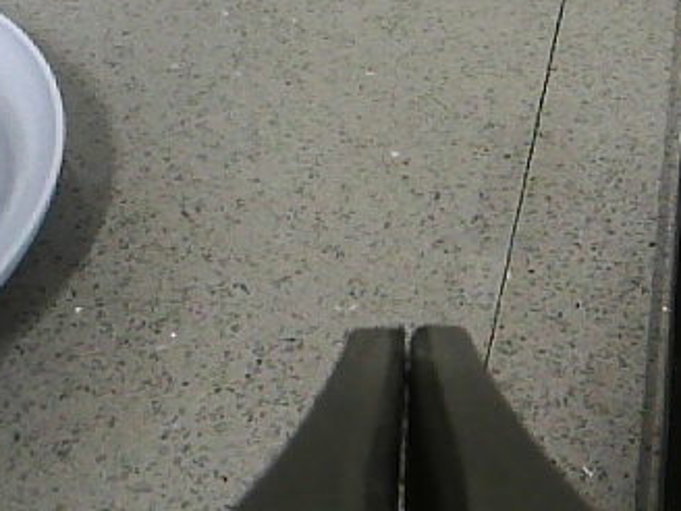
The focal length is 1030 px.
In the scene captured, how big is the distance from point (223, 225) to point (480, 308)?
3.94 inches

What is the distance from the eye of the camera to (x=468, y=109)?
16.93 inches

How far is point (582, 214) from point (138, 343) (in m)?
0.171

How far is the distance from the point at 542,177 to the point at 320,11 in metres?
0.139

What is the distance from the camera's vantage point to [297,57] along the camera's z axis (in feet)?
1.477

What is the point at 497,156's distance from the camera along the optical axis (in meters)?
0.411

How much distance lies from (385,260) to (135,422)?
103mm

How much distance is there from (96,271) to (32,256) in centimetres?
2.4

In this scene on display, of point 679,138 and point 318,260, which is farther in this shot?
point 679,138

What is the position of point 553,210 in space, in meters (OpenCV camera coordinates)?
(0.082, -0.017, 0.393)

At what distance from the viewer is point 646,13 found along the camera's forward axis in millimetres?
476

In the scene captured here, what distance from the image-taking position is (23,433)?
33.2cm

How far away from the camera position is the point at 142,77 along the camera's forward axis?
44.0cm

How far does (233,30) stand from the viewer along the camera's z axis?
0.461 meters

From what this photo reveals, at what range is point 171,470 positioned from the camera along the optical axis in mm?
324

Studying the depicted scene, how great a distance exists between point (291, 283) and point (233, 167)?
0.062 metres

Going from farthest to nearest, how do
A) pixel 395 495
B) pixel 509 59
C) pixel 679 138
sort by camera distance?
1. pixel 509 59
2. pixel 679 138
3. pixel 395 495

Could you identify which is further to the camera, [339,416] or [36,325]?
[36,325]

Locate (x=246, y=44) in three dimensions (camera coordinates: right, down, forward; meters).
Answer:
(-0.042, -0.094, 0.455)

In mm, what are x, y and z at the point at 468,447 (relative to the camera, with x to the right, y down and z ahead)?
(11, 16, 90)

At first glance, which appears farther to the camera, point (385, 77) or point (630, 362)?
point (385, 77)

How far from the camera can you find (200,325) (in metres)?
0.358

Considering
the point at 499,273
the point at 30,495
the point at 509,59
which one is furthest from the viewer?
the point at 509,59
